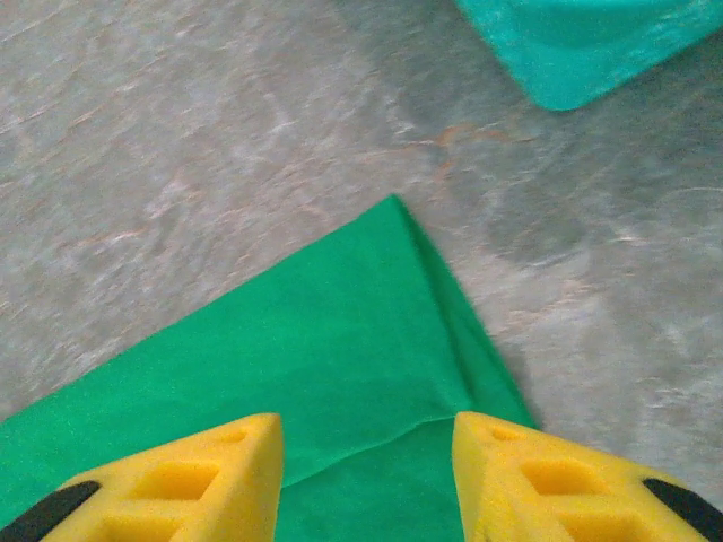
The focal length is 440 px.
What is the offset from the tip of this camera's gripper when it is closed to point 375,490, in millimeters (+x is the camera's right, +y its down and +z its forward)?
(3, 50, 74)

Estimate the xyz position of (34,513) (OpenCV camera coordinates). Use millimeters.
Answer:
(-43, 32, 57)

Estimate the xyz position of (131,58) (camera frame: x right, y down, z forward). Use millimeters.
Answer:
(-138, -123, 257)

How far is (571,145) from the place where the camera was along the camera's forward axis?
0.589 feet

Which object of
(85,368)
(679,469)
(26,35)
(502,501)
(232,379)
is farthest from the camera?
(26,35)

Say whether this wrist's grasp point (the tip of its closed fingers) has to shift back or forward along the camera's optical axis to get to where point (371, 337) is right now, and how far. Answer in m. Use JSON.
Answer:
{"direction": "forward", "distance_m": 0.088}

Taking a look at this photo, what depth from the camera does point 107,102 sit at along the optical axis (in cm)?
25.4

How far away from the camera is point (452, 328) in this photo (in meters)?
0.174

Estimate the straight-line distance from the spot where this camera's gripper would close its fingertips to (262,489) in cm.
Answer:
2.5

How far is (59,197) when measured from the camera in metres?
0.247

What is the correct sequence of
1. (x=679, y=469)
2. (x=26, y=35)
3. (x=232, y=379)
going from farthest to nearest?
(x=26, y=35)
(x=232, y=379)
(x=679, y=469)

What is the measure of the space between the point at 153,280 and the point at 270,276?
6.5cm

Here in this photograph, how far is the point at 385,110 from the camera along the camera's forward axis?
20.5 centimetres

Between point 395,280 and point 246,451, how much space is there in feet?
0.388

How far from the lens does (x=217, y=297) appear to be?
0.206 m

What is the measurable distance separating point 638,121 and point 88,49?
0.305 meters

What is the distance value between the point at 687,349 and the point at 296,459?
0.151 meters

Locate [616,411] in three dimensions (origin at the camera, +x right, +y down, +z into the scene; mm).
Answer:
(88, 51, 154)

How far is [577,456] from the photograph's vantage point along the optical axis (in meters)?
0.070

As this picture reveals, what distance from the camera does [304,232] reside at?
202mm

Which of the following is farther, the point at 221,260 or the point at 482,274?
the point at 221,260

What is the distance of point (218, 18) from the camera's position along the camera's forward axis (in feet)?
0.808

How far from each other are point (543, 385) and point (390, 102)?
0.139 m

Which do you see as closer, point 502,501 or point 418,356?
point 502,501

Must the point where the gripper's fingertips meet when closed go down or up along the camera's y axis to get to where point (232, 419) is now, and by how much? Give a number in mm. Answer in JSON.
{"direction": "down", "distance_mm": 30}

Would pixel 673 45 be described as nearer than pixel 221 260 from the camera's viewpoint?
Yes

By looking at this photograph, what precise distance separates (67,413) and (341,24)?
23.5cm
